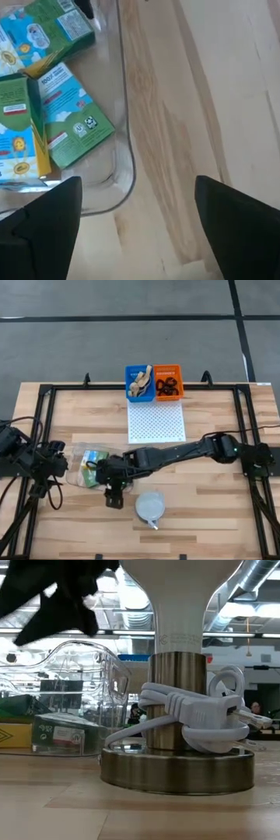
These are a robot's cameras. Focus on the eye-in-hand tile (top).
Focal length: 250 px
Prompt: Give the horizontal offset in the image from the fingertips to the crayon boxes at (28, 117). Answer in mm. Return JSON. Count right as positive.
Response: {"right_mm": -97}

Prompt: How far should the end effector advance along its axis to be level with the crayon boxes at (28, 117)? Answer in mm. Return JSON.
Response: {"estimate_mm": 136}

